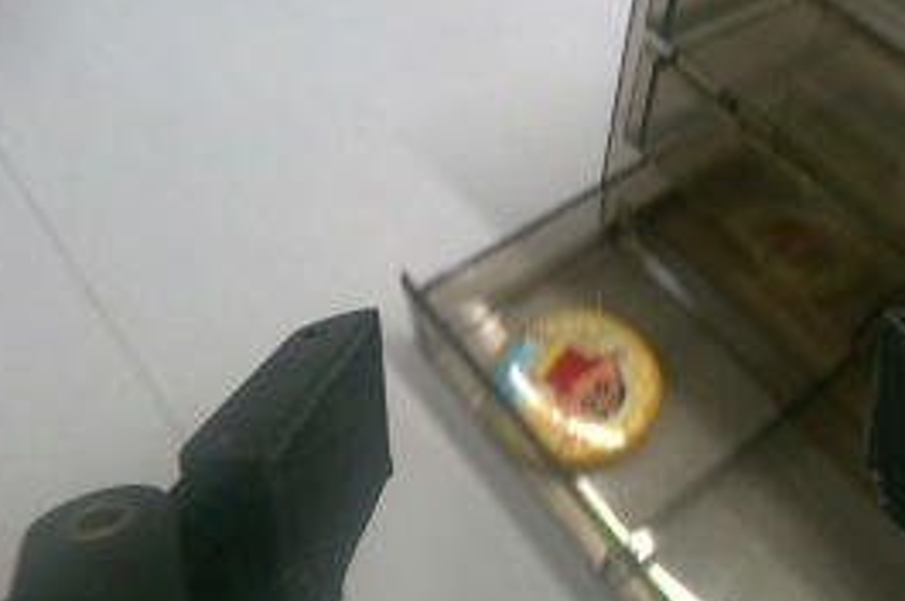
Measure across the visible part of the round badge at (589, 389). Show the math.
Actual size ≈ 4.0 cm
Opposite edges: (528, 328), (637, 437)
Size in pixels = sqrt((637 - 528)^2 + (437 - 328)^2) = 154 px
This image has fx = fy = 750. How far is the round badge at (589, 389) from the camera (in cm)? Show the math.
Distance = focal length * actual size / size in pixels = 750 * 4.0 / 154 = 19.5 cm
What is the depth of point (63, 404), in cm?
18.2
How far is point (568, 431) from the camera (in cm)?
17.8
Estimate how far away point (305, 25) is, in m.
0.27
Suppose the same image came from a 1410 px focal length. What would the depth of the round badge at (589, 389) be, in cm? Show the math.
Distance = focal length * actual size / size in pixels = 1410 * 4.0 / 154 = 36.6 cm
